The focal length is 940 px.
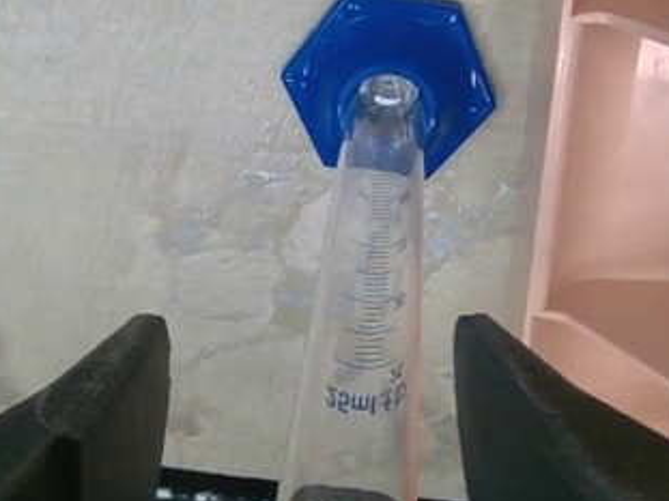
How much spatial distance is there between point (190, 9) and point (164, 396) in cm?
13.8

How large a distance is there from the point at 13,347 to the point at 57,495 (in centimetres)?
25.3

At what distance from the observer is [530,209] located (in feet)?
0.790

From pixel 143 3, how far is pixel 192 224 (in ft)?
0.231

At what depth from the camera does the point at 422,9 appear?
9.47 inches

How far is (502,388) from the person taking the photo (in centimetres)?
10.9

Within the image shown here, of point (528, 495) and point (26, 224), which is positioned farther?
point (26, 224)

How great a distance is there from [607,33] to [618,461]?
14.8 centimetres

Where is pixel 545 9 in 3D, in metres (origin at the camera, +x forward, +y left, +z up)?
(0.227, -0.051, 0.059)

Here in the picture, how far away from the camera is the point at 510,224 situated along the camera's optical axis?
277 mm

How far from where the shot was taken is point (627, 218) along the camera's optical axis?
0.243 m

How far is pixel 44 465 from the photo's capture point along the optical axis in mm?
86

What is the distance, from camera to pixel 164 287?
0.301 meters

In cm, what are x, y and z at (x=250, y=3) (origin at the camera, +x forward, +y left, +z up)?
(24.6, 2.2, 6.6)

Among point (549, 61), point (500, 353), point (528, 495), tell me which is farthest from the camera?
point (549, 61)

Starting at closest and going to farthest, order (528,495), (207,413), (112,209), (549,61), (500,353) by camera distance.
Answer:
(528,495)
(500,353)
(549,61)
(112,209)
(207,413)

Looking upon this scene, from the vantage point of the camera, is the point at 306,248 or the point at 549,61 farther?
the point at 306,248

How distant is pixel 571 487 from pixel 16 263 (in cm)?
25.3

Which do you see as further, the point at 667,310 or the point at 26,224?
the point at 26,224

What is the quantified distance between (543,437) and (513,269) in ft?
0.612

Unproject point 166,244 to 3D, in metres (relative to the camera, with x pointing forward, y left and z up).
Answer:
(0.292, 0.053, 0.002)

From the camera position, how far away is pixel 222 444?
33.9 centimetres

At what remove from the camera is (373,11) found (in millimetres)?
242
